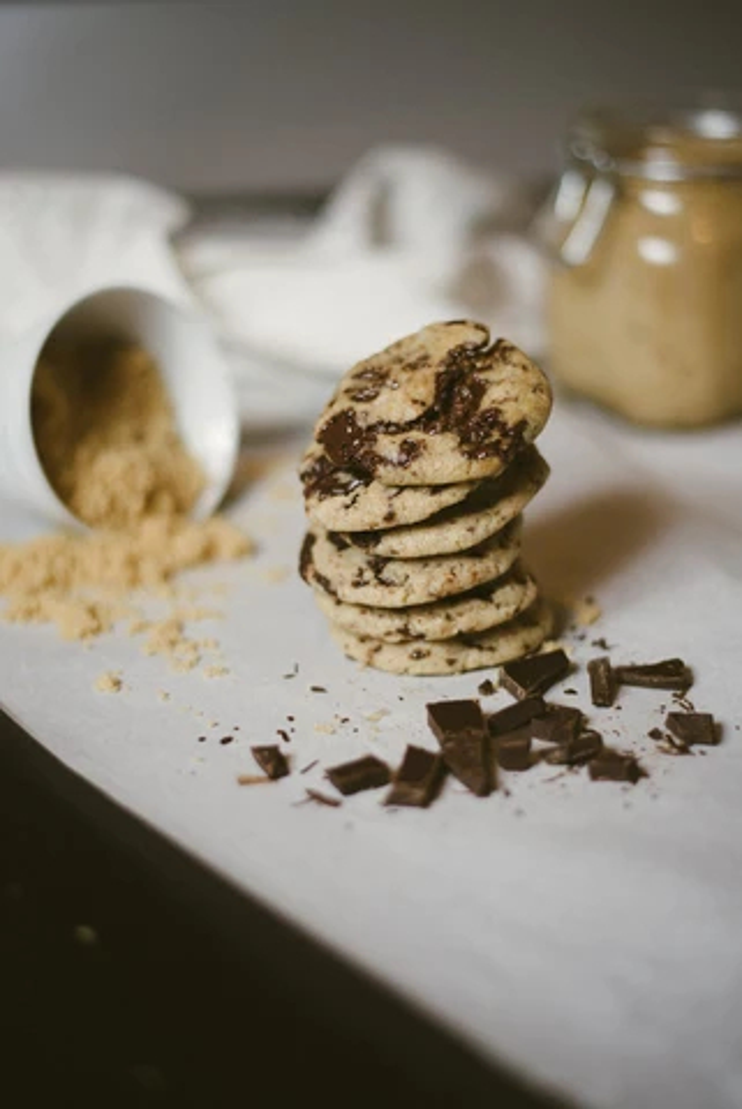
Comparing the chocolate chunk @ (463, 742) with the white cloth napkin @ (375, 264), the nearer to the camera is the chocolate chunk.
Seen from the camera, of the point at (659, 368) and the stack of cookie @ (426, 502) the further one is the point at (659, 368).
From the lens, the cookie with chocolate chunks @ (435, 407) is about 57.9 cm away.
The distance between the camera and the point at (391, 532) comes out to 57.6 cm.
